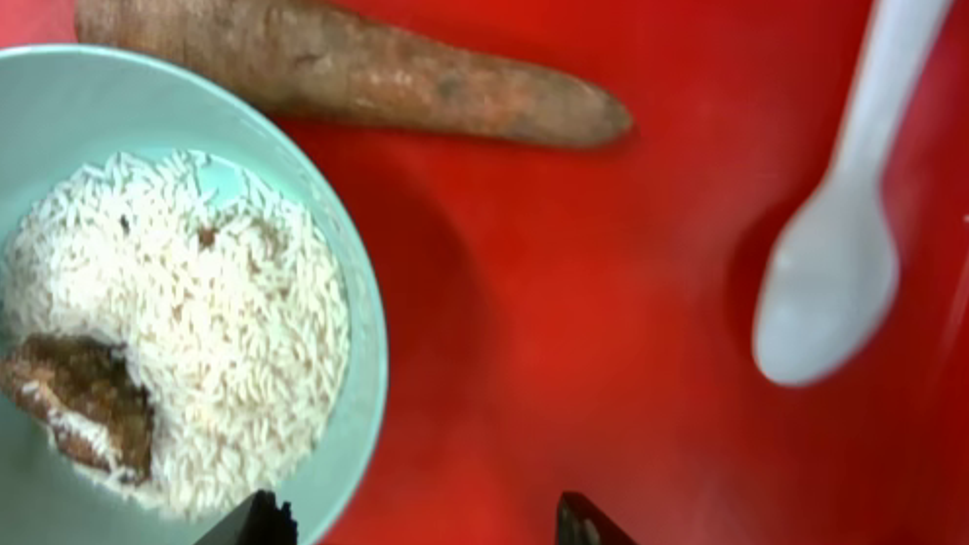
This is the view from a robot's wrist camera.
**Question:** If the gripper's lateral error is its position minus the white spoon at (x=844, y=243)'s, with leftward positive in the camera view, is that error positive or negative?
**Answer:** positive

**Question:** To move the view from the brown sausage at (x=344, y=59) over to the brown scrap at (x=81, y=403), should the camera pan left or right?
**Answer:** left

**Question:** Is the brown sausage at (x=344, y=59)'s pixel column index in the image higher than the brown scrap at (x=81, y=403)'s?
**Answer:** yes

